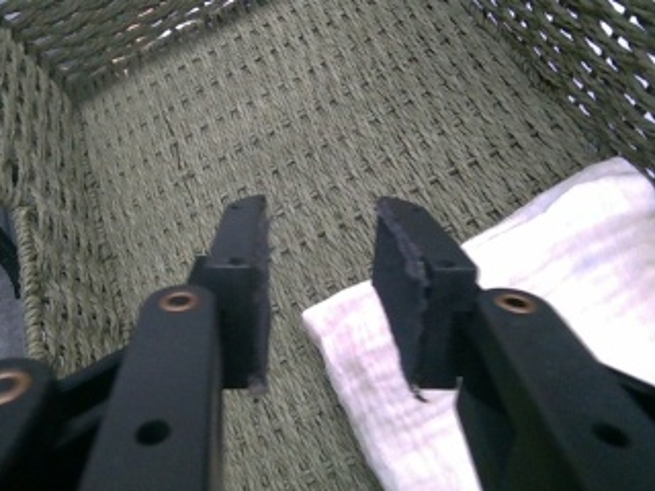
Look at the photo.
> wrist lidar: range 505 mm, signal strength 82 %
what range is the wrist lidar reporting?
505 mm
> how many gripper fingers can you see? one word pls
Two
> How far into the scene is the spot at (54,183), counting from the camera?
8.8 inches
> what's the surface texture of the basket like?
It has a woven texture, like braided cord or wicker.
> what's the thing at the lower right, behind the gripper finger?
It's a white piece of cloth.
